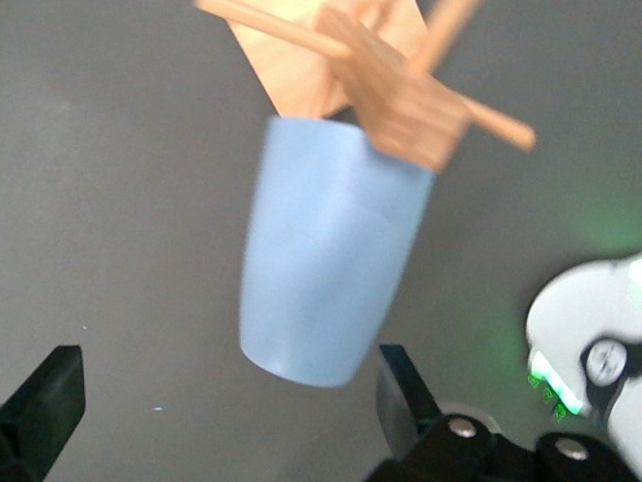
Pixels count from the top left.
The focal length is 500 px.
Q: Edge to edge, how wide is the cup seen at [337, 204]?
A: ~6.9 cm
Q: Please estimate the real-world length of the cup seen at [337, 204], taking its longest visible dimension.
A: ~11.3 cm
Q: Could you estimate how far the cup seen at [337, 204] is from the camera?
A: ~19.6 cm
